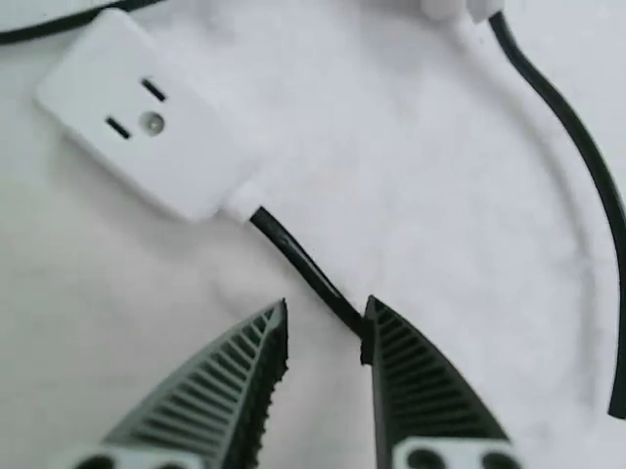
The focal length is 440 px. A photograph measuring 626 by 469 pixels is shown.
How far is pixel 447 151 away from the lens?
0.137m

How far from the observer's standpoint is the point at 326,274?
13.4 centimetres

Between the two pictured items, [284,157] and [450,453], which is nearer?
[450,453]

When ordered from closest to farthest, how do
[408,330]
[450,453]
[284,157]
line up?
[450,453]
[408,330]
[284,157]

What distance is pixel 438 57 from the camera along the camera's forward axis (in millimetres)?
135

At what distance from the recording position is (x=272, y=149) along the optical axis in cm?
13.2

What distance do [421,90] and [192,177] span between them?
0.242 feet

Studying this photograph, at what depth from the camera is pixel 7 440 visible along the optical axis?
0.414 feet

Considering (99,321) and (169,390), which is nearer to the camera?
(169,390)

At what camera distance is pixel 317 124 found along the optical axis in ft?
0.435

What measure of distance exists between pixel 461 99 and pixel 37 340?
0.473 ft

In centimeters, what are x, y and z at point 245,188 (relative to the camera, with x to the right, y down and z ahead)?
(-1.8, -1.2, 11.6)

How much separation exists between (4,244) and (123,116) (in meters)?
0.055

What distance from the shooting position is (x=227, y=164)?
4.42 inches

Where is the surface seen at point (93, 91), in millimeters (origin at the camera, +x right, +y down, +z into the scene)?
(-53, -35, 107)

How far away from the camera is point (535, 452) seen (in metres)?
0.145
